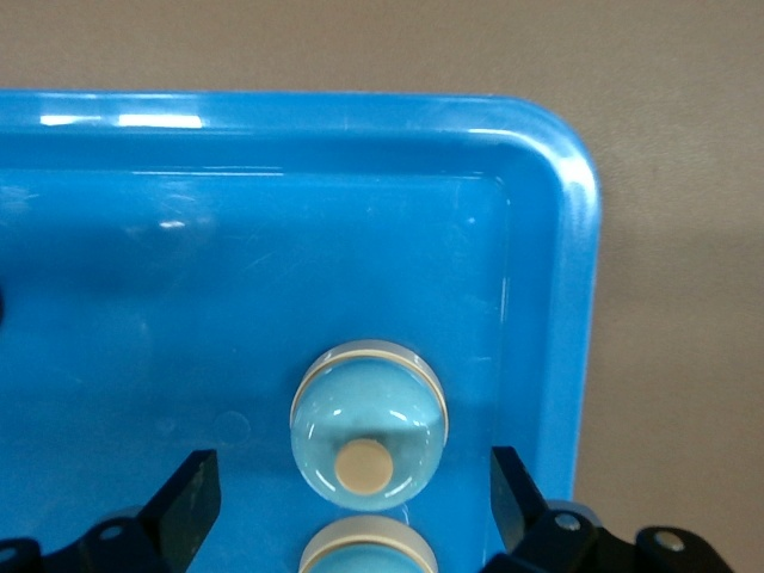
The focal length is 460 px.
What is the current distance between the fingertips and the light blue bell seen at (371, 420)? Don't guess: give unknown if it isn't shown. 1.6 centimetres.
